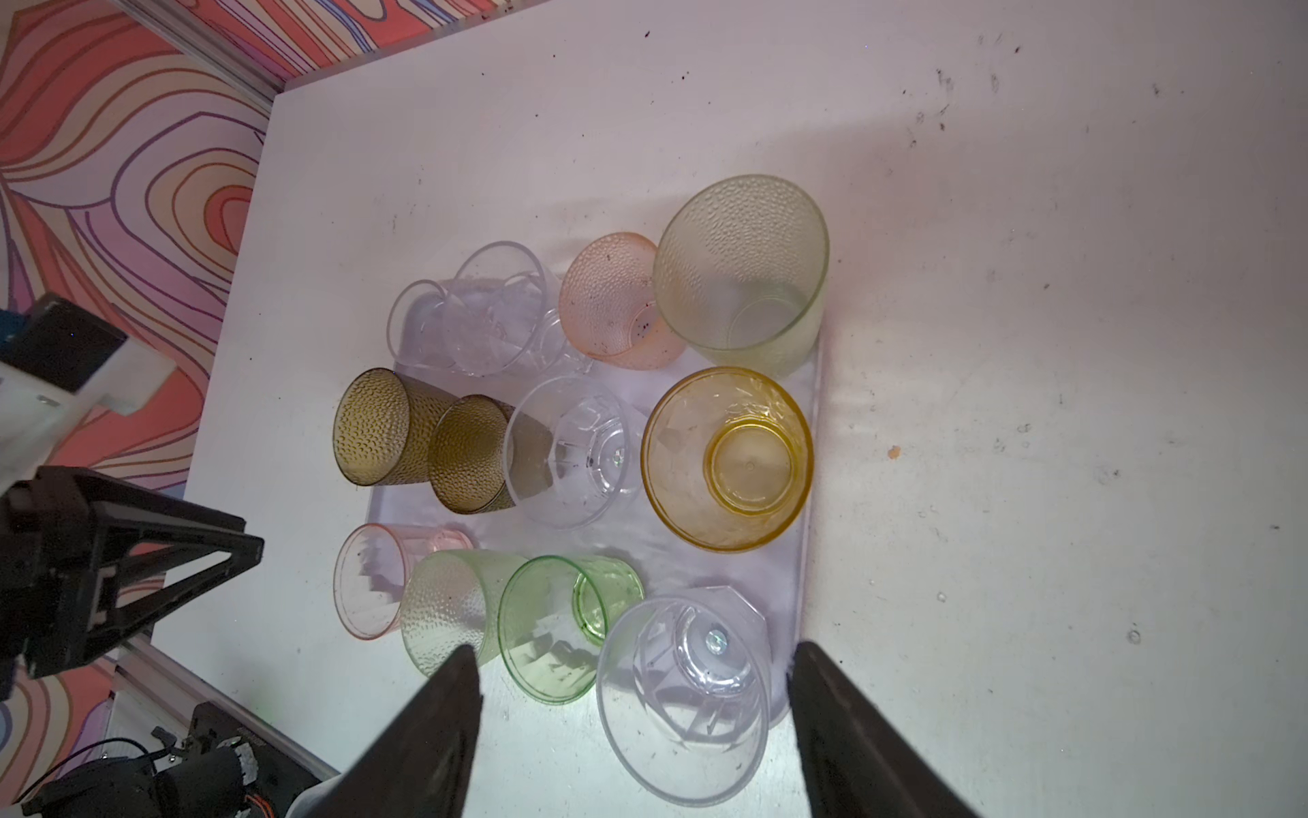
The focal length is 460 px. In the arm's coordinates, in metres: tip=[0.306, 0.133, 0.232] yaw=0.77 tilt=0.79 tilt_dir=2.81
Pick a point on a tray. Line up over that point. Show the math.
Tray: pixel (629, 535)
Where the gripper would land: (764, 564)
Error right in the picture ≈ -0.093 m
Error up in the picture ≈ 0.016 m
Picture right, in the arm's axes = (cos(yaw), sin(yaw)) = (cos(0.77), sin(0.77)) = (0.718, 0.696)
Picture up, in the arm's axes = (-sin(yaw), cos(yaw)) = (-0.696, 0.718)
Move = error right · picture right + error up · picture up = -0.093 · (0.718, 0.696) + 0.016 · (-0.696, 0.718) = (-0.078, -0.053) m
Goal = tip + move = (0.306, 0.133) + (-0.078, -0.053) = (0.228, 0.080) m
Distance to move = √((-0.078)² + (-0.053)²) = 0.094 m
Lined up to begin with (within 0.02 m)? 0.094 ≥ 0.02, so no
